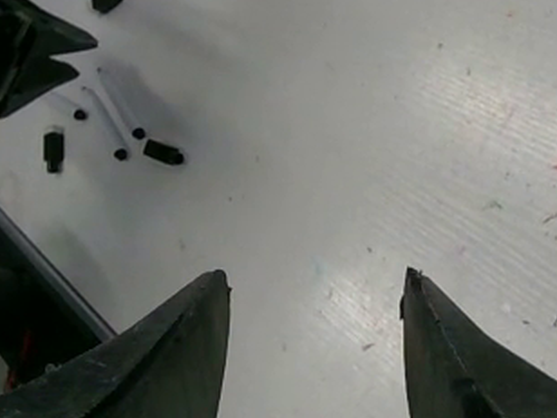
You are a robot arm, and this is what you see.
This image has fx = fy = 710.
In this picture, how far from the camera is the surface at (x=113, y=171)? Answer in a sentence.

I'd estimate 56.6 cm.

What's the distance to the surface at (x=131, y=355) from the camera position? Answer in a sentence.

I'd say 10.1 cm.

So how far away from us is the surface at (x=151, y=0) in this picture? Answer in a sentence.

It's roughly 57.6 cm from the lens.

How far off is the surface at (x=181, y=371) from whoever took this picture? Tell me briefly.

Depth: 11.1 cm.

Which one's nearer, the surface at (x=170, y=203) or the surface at (x=413, y=26)? Answer in a sentence.

It looks like the surface at (x=413, y=26) is nearer.

